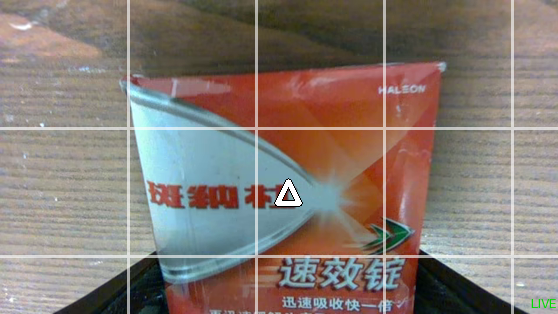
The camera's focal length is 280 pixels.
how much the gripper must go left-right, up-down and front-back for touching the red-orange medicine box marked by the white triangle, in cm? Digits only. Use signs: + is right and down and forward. (0.2, -4.0, -2.2)
